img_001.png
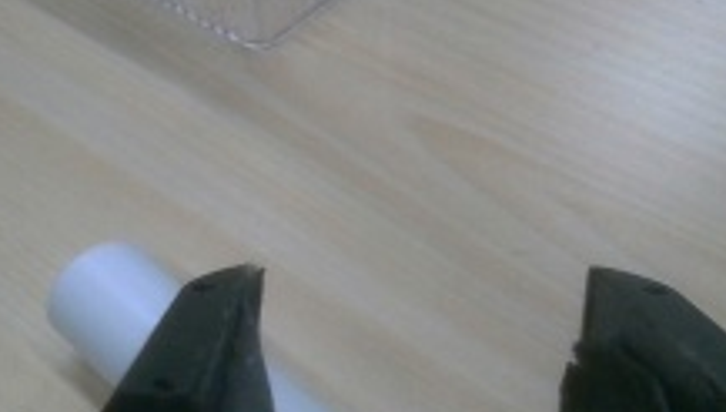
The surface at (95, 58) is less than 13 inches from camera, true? yes
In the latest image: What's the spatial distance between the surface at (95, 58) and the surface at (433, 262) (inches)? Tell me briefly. About 5.1 inches.
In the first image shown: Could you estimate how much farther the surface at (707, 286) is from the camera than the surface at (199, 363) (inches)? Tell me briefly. Around 4.3 inches, I think.
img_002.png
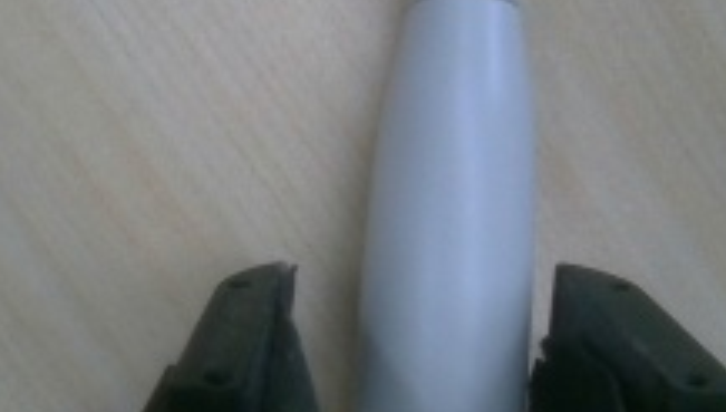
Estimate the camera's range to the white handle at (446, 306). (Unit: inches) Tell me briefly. It's 3.4 inches away.
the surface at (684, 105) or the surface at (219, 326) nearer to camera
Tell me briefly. The surface at (219, 326) is nearer.
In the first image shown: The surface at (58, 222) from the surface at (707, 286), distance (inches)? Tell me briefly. Close to 6.5 inches.
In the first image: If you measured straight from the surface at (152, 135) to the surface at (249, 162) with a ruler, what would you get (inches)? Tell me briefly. Approximately 1.2 inches.
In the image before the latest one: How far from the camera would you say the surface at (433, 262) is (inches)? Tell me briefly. The camera is 7.2 inches from the surface at (433, 262).
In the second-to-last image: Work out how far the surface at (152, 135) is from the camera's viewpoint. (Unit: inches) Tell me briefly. Looks like 8.3 inches.
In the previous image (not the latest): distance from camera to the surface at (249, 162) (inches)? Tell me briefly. Looks like 8.0 inches.
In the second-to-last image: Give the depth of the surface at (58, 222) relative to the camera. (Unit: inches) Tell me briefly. 7.4 inches.
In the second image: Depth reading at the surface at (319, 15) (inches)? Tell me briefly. Roughly 4.8 inches.
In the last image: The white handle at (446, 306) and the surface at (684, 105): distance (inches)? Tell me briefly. Just about 2.8 inches.
